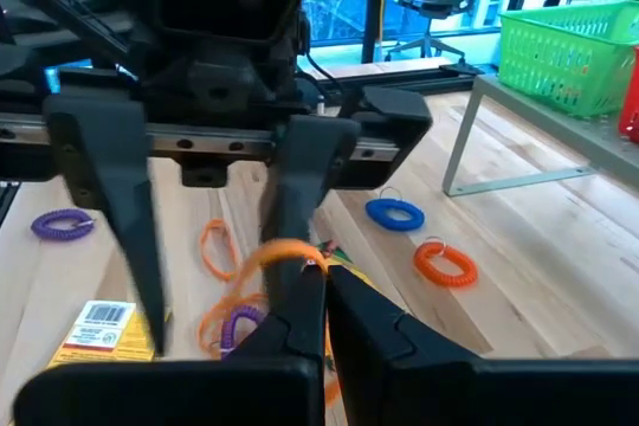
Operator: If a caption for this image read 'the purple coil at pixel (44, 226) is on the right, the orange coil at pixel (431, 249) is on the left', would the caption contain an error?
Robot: yes
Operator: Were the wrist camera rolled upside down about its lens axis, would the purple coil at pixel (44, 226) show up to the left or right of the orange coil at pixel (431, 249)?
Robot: right
